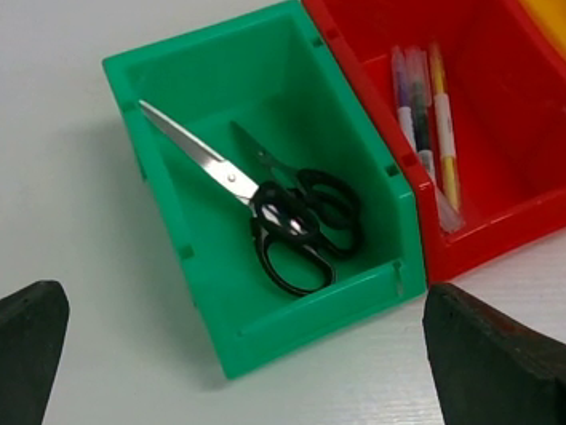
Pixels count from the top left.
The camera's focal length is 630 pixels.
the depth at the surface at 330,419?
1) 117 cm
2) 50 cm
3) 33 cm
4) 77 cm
3) 33 cm

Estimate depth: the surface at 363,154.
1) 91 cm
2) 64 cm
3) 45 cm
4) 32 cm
4) 32 cm

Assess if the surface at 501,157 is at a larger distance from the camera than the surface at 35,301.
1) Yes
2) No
1) Yes

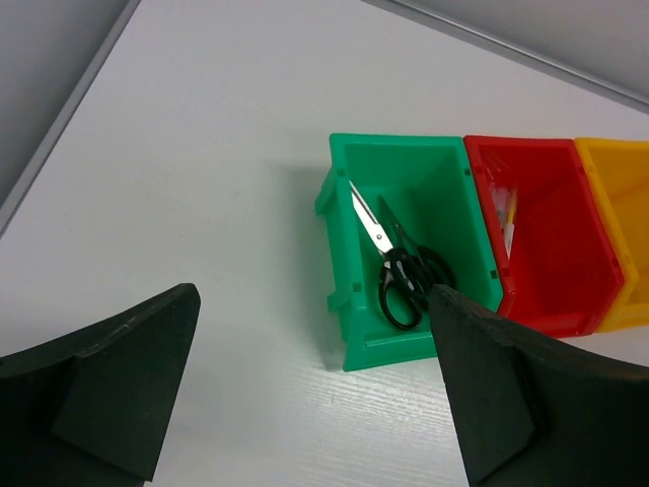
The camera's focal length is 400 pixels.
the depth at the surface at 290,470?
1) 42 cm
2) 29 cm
2) 29 cm

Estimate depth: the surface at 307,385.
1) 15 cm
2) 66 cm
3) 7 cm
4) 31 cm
4) 31 cm

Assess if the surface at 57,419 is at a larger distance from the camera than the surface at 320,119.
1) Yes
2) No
2) No

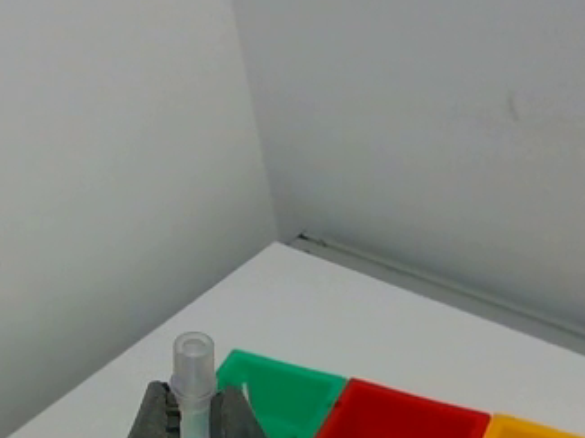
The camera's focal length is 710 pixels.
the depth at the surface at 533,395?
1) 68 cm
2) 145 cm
1) 68 cm

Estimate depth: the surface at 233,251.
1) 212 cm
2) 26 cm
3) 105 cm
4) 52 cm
3) 105 cm

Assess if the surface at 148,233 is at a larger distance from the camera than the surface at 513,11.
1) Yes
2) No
1) Yes

